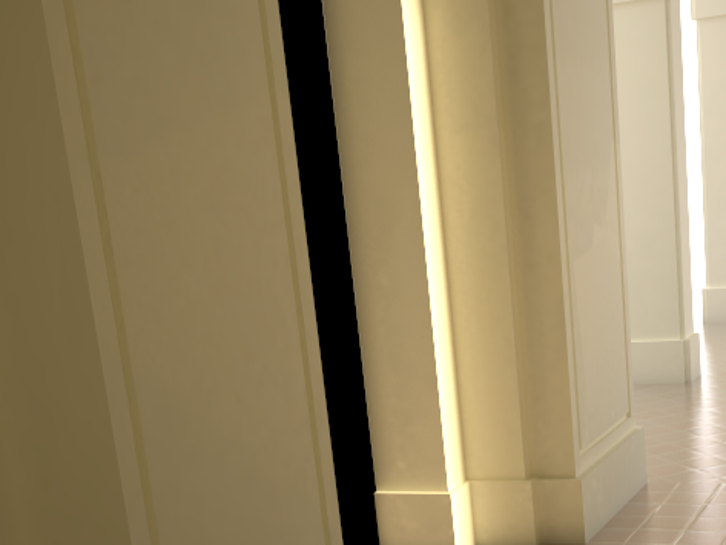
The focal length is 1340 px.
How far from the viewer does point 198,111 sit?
15.8 ft

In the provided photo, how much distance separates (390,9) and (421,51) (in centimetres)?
32

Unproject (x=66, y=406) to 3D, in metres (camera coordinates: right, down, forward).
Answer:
(-0.95, 0.42, 4.31)

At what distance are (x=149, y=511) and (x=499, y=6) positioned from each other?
470 cm

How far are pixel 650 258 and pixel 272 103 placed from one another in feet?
28.1

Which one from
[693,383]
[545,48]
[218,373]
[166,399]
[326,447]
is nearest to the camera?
[166,399]

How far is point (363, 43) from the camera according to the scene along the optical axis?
8.20 metres

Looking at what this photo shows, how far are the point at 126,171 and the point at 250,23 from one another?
3.30 feet

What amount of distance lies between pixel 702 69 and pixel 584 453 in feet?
30.2

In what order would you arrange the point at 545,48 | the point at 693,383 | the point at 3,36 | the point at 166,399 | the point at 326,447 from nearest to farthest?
1. the point at 3,36
2. the point at 166,399
3. the point at 326,447
4. the point at 545,48
5. the point at 693,383

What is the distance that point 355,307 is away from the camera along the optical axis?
27.6 ft

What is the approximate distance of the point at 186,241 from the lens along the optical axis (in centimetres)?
469

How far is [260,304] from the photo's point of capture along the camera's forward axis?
5093mm

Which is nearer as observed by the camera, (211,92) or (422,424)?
(211,92)

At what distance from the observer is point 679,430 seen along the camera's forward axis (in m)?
11.2

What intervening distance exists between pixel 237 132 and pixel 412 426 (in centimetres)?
371

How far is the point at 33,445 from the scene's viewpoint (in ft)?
14.4

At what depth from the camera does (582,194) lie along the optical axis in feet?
28.4

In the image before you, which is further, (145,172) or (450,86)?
(450,86)

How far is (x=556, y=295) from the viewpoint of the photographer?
828 cm

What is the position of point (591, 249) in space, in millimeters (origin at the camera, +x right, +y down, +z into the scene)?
(1464, -136, 8792)

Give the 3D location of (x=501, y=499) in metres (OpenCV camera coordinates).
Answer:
(0.88, 1.43, 8.45)

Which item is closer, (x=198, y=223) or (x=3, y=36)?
(x=3, y=36)
